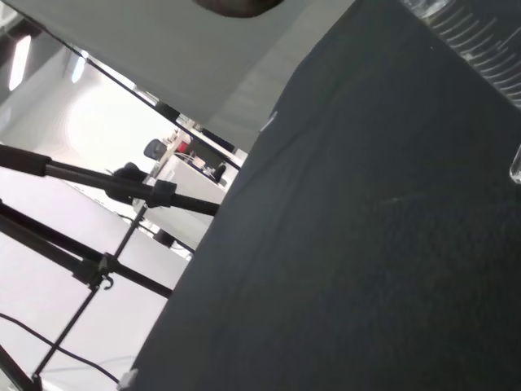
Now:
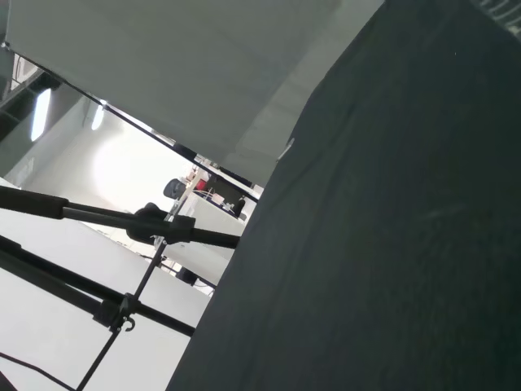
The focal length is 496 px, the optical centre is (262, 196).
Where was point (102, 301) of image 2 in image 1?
[82, 260]
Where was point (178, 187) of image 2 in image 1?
[159, 148]
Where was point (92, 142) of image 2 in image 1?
[70, 94]
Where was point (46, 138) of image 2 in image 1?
[25, 87]
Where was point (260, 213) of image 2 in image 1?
[240, 185]
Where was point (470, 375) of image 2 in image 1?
[407, 343]
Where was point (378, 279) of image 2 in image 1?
[342, 256]
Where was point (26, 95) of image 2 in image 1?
[5, 41]
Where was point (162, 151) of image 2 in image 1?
[143, 109]
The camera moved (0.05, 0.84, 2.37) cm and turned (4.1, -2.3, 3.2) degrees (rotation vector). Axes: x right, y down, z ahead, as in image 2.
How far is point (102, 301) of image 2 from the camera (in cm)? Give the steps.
In image 1: (82, 260)
Lens distortion: small
Corrected for the turn = (82, 260) rotated by (-4.1, 2.3, -3.2) degrees = (107, 305)
Disparity in x = 107 - 102 = 5 px, too small to triangulate
Estimated depth ≈ 76.4 cm
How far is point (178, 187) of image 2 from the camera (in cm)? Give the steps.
In image 1: (159, 148)
Lens distortion: small
Corrected for the turn = (159, 148) rotated by (-4.1, 2.3, -3.2) degrees = (178, 189)
Disparity in y = 189 - 187 = 2 px, too small to triangulate
Estimated depth ≈ 660.2 cm
